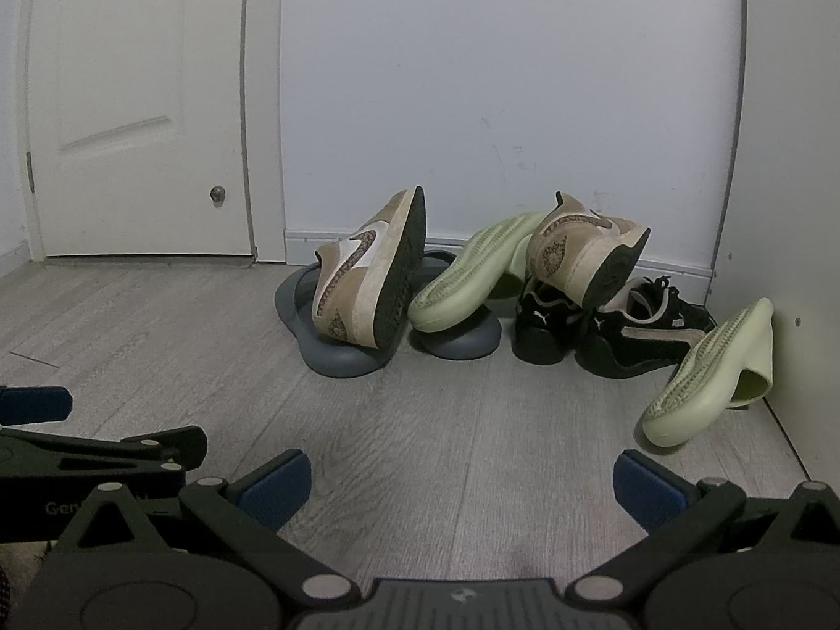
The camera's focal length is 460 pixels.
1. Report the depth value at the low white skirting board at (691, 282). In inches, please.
26.6
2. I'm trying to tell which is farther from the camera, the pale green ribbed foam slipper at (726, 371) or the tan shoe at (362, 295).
tan shoe
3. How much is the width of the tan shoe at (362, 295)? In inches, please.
4.2
